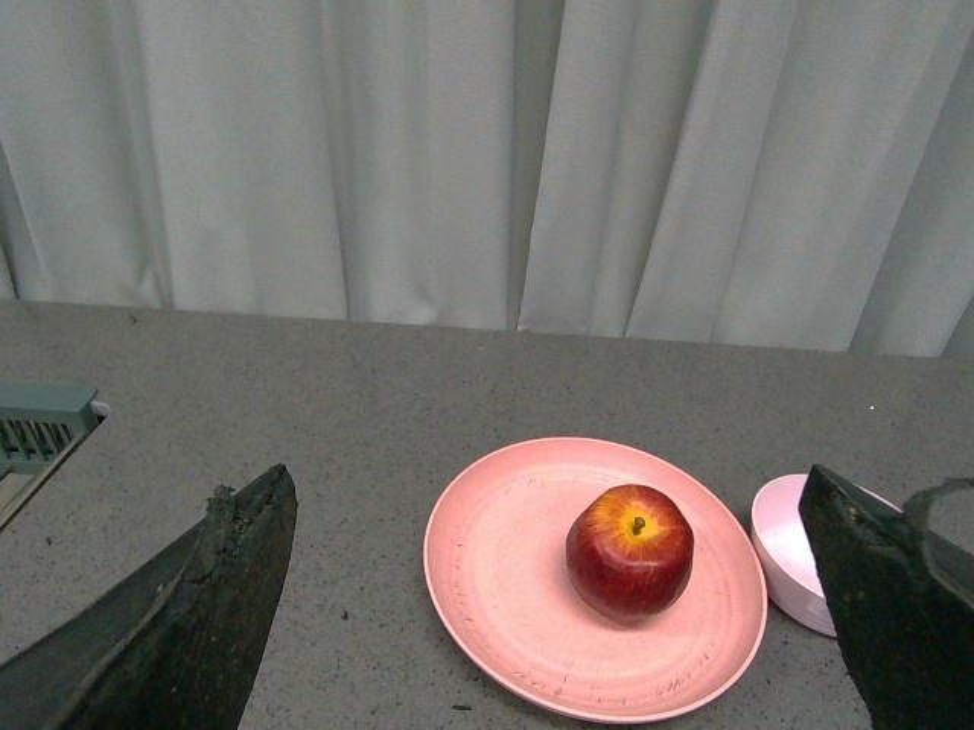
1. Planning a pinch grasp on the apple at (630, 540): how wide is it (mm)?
82
